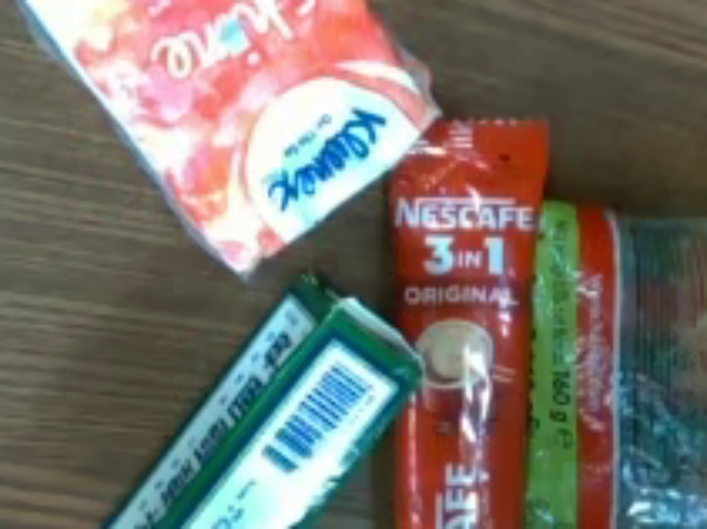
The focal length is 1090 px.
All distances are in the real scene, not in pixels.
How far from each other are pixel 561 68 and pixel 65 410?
13.2cm

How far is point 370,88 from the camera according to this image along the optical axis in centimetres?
20.4

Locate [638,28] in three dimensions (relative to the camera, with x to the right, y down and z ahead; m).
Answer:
(0.067, -0.055, 0.250)

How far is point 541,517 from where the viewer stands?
10.11 inches

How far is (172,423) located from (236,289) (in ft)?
0.106

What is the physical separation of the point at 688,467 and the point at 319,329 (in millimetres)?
95

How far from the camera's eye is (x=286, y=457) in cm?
21.4

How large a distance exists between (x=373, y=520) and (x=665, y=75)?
12.7 centimetres

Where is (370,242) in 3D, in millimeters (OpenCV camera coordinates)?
(4, -5, 243)

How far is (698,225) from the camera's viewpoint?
0.253 m

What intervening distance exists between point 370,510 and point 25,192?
0.358ft

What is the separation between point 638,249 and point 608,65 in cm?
4.4

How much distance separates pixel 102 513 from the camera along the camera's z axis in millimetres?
241

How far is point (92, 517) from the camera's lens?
0.241m

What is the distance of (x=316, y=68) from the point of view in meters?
0.199

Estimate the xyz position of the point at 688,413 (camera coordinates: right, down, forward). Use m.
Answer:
(0.075, 0.033, 0.243)

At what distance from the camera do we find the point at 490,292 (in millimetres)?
240

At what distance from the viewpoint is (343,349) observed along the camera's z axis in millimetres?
213

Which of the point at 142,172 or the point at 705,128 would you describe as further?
the point at 705,128
